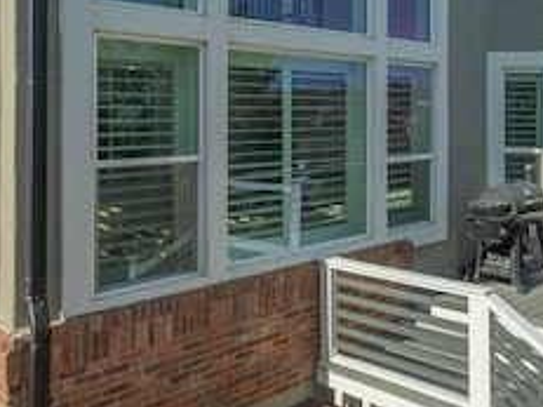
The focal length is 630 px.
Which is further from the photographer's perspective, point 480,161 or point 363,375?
point 480,161

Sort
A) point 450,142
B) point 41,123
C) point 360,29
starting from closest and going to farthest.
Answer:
point 41,123 < point 360,29 < point 450,142

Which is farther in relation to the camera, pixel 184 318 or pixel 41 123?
pixel 184 318

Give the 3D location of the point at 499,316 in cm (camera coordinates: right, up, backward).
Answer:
(177, -85, -480)

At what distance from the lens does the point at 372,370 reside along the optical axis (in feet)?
19.4

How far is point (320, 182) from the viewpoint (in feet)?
21.6

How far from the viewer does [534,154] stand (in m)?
9.02

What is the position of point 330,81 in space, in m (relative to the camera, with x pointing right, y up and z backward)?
(0.65, 1.31, -6.53)

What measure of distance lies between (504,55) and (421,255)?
3.32 m

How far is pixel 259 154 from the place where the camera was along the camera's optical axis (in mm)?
5975

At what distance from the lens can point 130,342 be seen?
16.3ft

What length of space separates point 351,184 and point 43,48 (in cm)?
363

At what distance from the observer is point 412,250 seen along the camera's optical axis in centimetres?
750

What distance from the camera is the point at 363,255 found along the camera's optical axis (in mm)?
6854

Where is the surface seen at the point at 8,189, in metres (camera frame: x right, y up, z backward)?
(-1.77, 0.13, -4.61)

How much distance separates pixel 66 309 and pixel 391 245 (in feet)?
12.2

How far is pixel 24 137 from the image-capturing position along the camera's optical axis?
14.7 ft

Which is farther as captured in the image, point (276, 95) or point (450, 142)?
point (450, 142)

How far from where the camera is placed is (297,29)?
599 centimetres

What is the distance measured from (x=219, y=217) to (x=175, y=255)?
47cm

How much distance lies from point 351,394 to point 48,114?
12.0ft

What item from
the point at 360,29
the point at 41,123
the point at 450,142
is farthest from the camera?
the point at 450,142

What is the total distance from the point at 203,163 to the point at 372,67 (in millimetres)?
2489
